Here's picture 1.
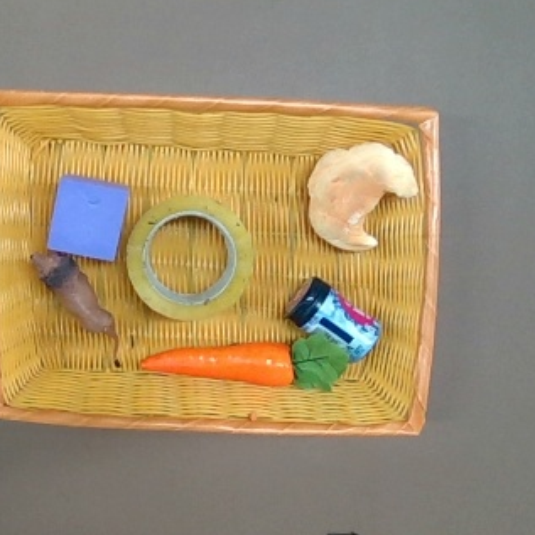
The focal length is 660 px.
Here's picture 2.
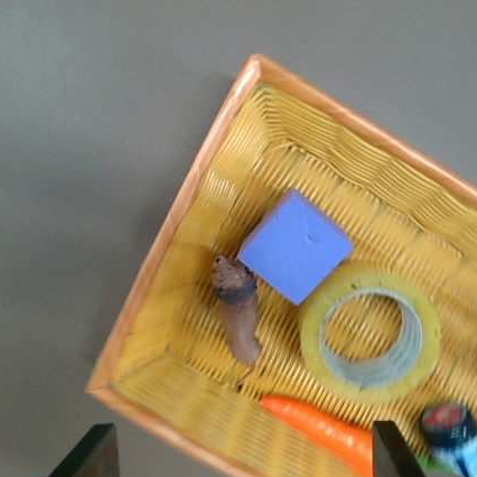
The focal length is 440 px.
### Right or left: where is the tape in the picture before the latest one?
Left

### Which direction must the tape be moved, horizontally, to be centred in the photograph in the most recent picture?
Left

